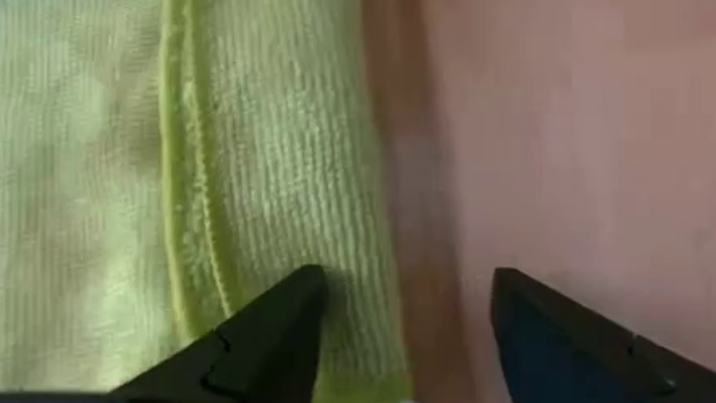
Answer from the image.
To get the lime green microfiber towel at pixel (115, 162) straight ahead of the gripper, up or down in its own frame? up
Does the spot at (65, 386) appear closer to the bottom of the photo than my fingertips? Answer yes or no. yes
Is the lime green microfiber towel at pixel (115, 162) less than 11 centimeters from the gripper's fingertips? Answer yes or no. yes
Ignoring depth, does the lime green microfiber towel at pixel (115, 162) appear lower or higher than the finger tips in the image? higher
